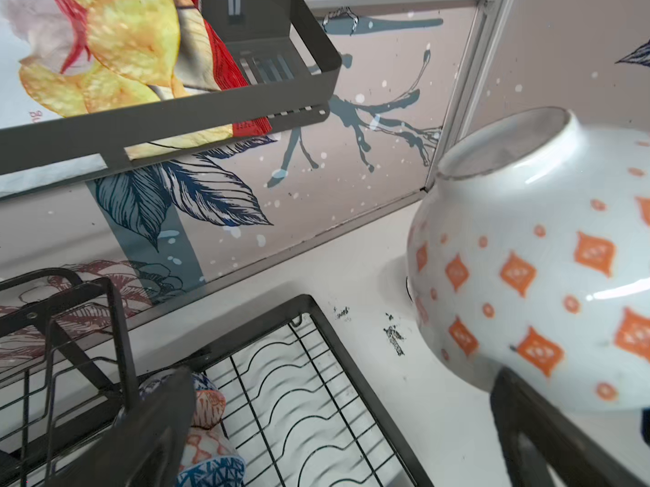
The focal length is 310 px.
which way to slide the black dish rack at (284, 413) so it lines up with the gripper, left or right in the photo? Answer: Right
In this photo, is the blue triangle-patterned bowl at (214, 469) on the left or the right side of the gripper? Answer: Left
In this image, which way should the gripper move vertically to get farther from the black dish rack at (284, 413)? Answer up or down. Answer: Up
